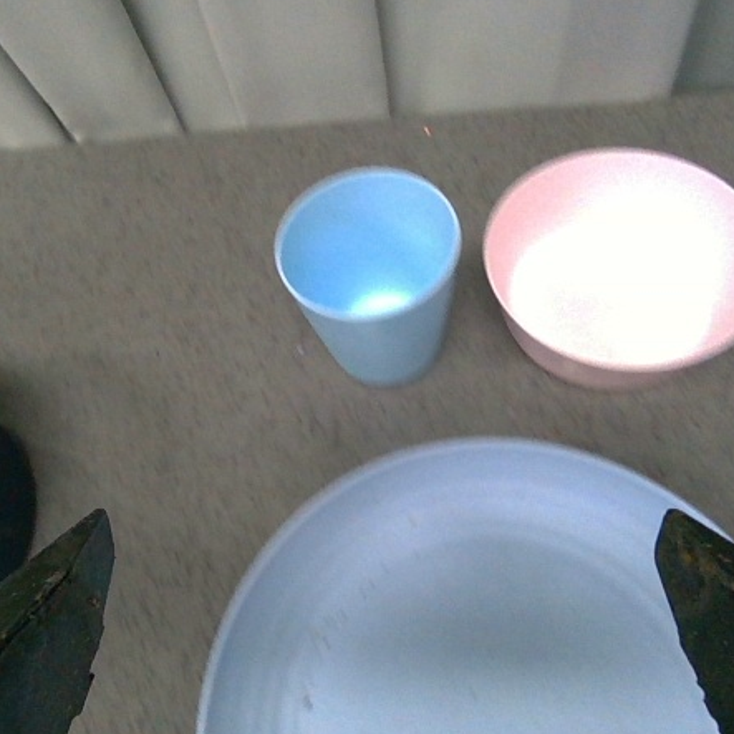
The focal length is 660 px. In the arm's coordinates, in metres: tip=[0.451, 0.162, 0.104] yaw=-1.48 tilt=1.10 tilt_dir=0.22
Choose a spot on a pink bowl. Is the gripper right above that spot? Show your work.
Pink bowl: at (630, 264)
Going straight down, the gripper lands at: (449, 691)
Offset right in the image ≈ 0.110 m
Offset up in the image ≈ 0.193 m
Image right, in the arm's axes = (cos(yaw), sin(yaw)) = (cos(-1.48), sin(-1.48)) = (0.091, -0.996)
Image up, in the arm's axes = (-sin(yaw), cos(yaw)) = (0.996, 0.091)
Move = offset right × image right + offset up × image up = 0.110 × (0.091, -0.996) + 0.193 × (0.996, 0.091) = (0.202, -0.092) m
Goal = tip + move = (0.451, 0.162) + (0.202, -0.092) = (0.653, 0.070) m
Length of the move = √(0.202² + (-0.092)²) = 0.222 m
Lined up (within 0.02 m)? 0.222 ≥ 0.02, so no
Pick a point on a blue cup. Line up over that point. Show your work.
Blue cup: at (368, 246)
Going straight down, the gripper lands at: (449, 691)
Offset right in the image ≈ -0.016 m
Offset up in the image ≈ 0.186 m
Image right, in the arm's axes = (cos(yaw), sin(yaw)) = (cos(-1.48), sin(-1.48)) = (0.091, -0.996)
Image up, in the arm's axes = (-sin(yaw), cos(yaw)) = (0.996, 0.091)
Move = offset right × image right + offset up × image up = -0.016 × (0.091, -0.996) + 0.186 × (0.996, 0.091) = (0.184, 0.033) m
Goal = tip + move = (0.451, 0.162) + (0.184, 0.033) = (0.635, 0.195) m
Length of the move = √(0.184² + 0.033²) = 0.187 m
Lined up already (within 0.02 m)? 0.187 ≥ 0.02, so no
